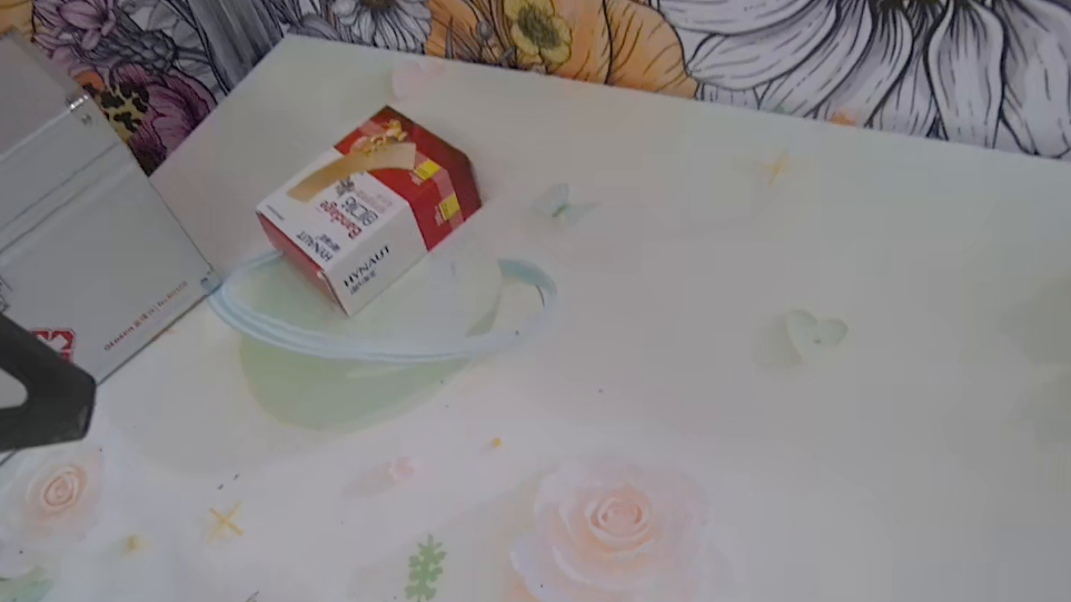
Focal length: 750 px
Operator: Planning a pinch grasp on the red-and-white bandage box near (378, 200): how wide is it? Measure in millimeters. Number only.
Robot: 137
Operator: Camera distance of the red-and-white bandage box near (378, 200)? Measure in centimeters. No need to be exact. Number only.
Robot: 52
